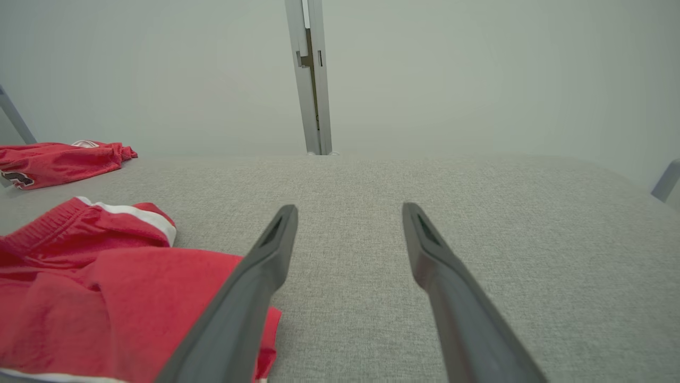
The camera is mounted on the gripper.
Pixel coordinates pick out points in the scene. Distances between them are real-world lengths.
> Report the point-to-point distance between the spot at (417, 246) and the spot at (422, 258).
0.2 inches
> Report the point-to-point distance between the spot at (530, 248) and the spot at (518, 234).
0.7 inches
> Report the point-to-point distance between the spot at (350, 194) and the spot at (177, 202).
8.6 inches
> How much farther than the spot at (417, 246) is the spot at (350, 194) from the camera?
9.2 inches
